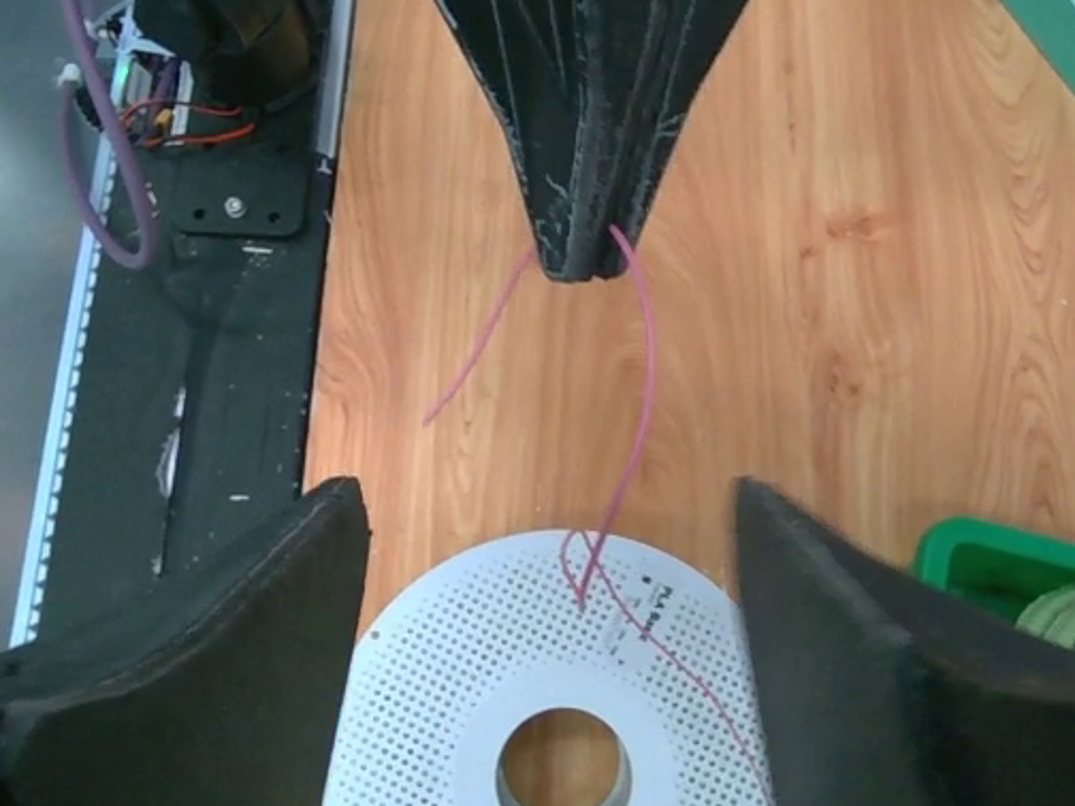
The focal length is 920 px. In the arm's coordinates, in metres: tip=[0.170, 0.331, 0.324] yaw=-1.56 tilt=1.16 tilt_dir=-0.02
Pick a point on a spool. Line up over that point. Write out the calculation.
Spool: at (480, 653)
Going straight down, the gripper lands at: (510, 597)
Gap right in the picture ≈ -0.011 m
Gap up in the picture ≈ -0.023 m
Picture right, in the arm's axes = (cos(yaw), sin(yaw)) = (cos(-1.56), sin(-1.56)) = (0.011, -1.000)
Picture up, in the arm's axes = (-sin(yaw), cos(yaw)) = (1.000, 0.011)
Move = gap right * picture right + gap up * picture up = -0.011 * (0.011, -1.000) + (-0.023) * (1.000, 0.011) = (-0.023, 0.011) m
New position = tip + move = (0.170, 0.331) + (-0.023, 0.011) = (0.147, 0.342) m
Length of the move = sqrt((-0.023)^2 + 0.011^2) = 0.025 m
Lined up before moving (within 0.02 m)? 0.025 >= 0.02, so no
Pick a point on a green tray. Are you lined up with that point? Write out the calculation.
Green tray: at (995, 563)
Going straight down, the gripper lands at: (510, 597)
Gap right in the picture ≈ 0.219 m
Gap up in the picture ≈ 0.014 m
Picture right, in the arm's axes = (cos(yaw), sin(yaw)) = (cos(-1.56), sin(-1.56)) = (0.011, -1.000)
Picture up, in the arm's axes = (-sin(yaw), cos(yaw)) = (1.000, 0.011)
Move = gap right * picture right + gap up * picture up = 0.219 * (0.011, -1.000) + 0.014 * (1.000, 0.011) = (0.016, -0.219) m
New position = tip + move = (0.170, 0.331) + (0.016, -0.219) = (0.186, 0.112) m
Length of the move = sqrt(0.016^2 + (-0.219)^2) = 0.220 m
Lined up (within 0.02 m)? 0.220 >= 0.02, so no
